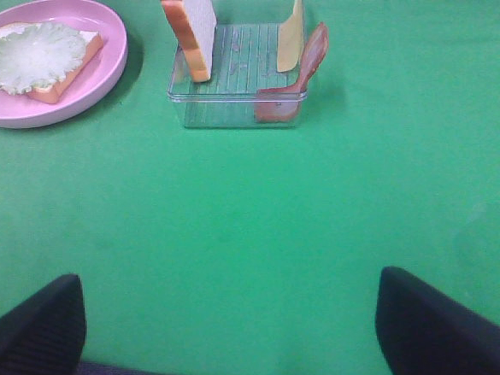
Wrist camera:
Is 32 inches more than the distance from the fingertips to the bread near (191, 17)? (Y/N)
Y.
